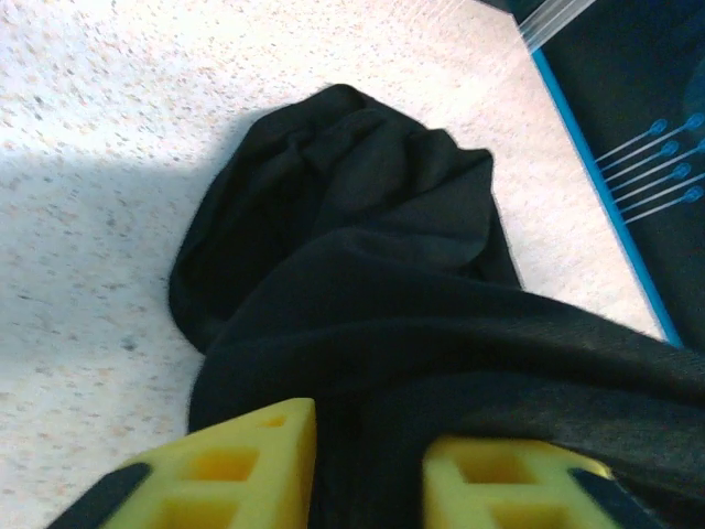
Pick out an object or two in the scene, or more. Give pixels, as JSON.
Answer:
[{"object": "t-shirt", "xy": [364, 243]}]

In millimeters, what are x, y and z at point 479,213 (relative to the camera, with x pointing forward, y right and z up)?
(307, 91, 36)

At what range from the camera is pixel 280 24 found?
38.6 centimetres

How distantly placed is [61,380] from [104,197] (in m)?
0.104

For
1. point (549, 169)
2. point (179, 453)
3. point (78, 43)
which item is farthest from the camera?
point (549, 169)

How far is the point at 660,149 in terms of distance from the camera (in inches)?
24.52

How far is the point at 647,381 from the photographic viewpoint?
7.5cm

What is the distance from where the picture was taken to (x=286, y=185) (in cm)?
28.7

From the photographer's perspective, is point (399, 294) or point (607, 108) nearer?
point (399, 294)

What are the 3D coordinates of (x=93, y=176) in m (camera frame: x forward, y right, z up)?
(0.249, -0.152, 0.051)

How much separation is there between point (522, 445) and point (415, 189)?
9.17 inches

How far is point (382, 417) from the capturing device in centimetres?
8.2

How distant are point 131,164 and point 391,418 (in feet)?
0.826

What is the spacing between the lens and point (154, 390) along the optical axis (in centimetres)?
22.7

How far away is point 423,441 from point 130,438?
196mm

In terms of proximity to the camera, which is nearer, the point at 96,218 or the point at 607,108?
the point at 96,218

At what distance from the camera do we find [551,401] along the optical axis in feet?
0.231

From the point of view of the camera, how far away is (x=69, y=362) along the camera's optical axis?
21.1 cm
